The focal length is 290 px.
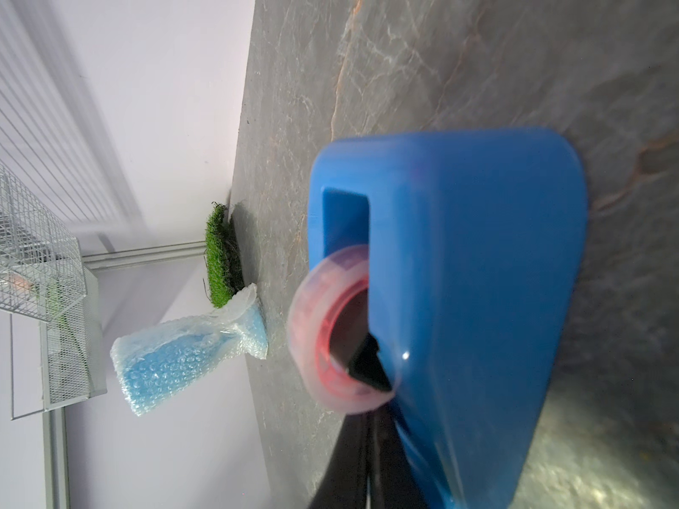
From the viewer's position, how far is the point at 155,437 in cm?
72.9

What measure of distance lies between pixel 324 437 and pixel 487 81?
286mm

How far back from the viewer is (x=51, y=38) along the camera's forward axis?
0.967 ft

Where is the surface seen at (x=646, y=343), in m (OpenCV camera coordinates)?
(0.066, 0.018, 0.056)

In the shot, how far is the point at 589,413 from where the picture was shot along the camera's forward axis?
0.068 m

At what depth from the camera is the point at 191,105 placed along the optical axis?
15.39 inches

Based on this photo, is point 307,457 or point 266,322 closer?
point 307,457

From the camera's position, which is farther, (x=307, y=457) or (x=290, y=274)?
(x=307, y=457)

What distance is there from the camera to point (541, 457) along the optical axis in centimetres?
8.1

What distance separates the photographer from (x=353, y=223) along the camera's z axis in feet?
0.255

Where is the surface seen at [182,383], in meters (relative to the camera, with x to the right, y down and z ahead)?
(-0.203, 0.156, 0.397)

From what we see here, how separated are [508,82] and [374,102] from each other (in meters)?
0.066

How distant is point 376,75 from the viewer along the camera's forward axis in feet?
0.410

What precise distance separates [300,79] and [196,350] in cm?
34.3

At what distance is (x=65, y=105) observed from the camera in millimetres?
370

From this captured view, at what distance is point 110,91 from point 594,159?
468 millimetres

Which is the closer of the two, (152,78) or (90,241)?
(152,78)

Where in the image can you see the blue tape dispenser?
(463, 264)
